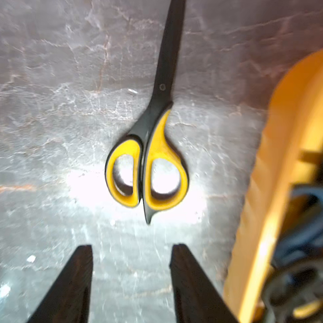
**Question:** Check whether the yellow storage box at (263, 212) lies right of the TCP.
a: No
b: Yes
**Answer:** b

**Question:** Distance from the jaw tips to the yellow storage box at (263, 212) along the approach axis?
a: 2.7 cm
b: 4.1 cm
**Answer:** a

